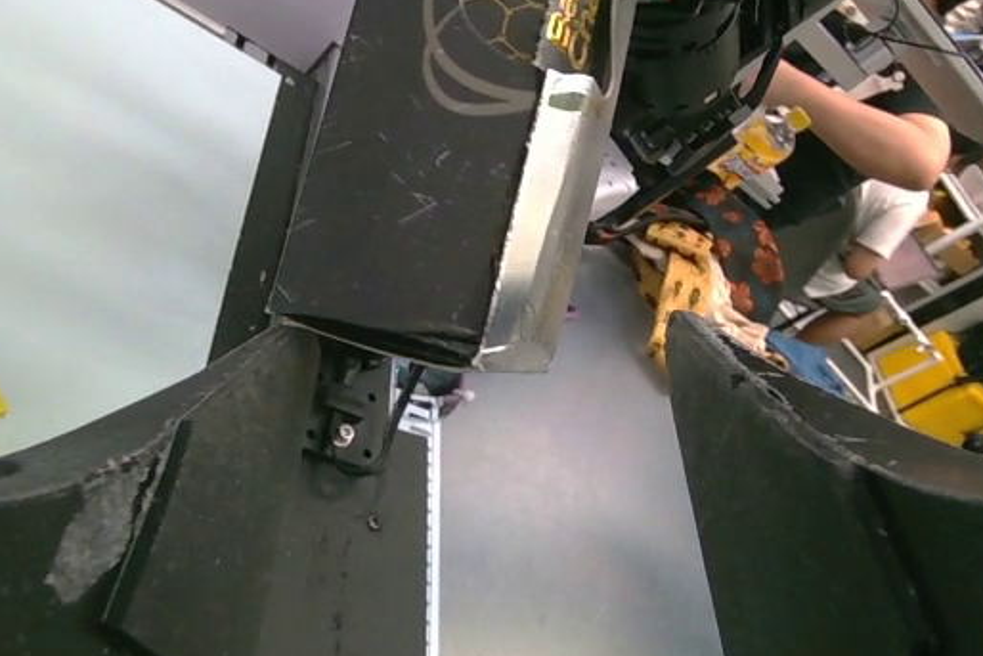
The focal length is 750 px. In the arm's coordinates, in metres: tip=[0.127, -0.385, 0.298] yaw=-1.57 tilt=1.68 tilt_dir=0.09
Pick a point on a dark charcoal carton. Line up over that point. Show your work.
Dark charcoal carton: at (436, 230)
Where the gripper would land: (486, 329)
Offset right in the picture ≈ -0.029 m
Offset up in the picture ≈ -0.012 m, ignoring height (the point only appears above the landing spot because of the viewpoint)
Picture right, in the arm's axes = (cos(yaw), sin(yaw)) = (cos(-1.57), sin(-1.57)) = (0.001, -1.000)
Picture up, in the arm's axes = (-sin(yaw), cos(yaw)) = (1.000, 0.001)
Move = offset right × picture right + offset up × picture up = -0.029 × (0.001, -1.000) + (-0.012) × (1.000, 0.001) = (-0.012, 0.029) m
New position = tip + move = (0.127, -0.385) + (-0.012, 0.029) = (0.115, -0.356) m
Distance to move = √((-0.012)² + 0.029²) = 0.031 m
Lined up already (within 0.02 m)? 0.031 ≥ 0.02, so no
